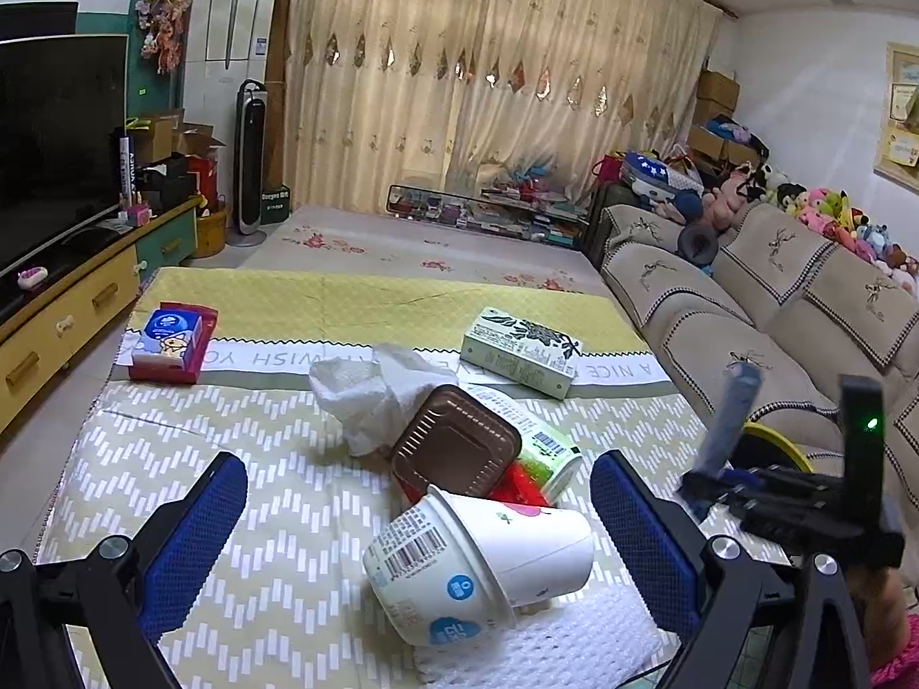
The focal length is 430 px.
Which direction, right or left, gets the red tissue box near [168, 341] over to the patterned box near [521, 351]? right
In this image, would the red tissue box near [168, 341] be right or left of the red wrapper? left
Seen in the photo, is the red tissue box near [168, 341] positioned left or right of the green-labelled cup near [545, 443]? left
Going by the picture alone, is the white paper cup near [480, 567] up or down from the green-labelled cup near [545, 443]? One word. down
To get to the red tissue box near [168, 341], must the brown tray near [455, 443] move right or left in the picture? left
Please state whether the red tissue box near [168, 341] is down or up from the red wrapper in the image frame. up
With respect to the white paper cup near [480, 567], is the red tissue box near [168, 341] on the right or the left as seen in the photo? left
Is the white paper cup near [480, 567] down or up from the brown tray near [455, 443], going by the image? down
